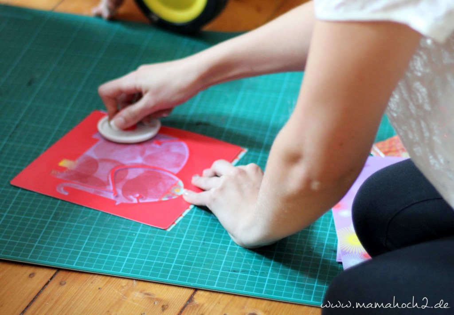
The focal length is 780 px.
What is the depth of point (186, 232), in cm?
75.5
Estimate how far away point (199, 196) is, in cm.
77.3
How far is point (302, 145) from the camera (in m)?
0.556
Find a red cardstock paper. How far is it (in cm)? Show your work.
Location: (125, 171)
Edge pixels: (11, 182), (243, 153)
Size in the image = sqrt((243 - 11)^2 + (182 - 153)^2) = 234 px
True size ≈ 24.5 cm
Distance = focal length * true size / size in the image = 780 * 24.5 / 234 = 81.7 cm
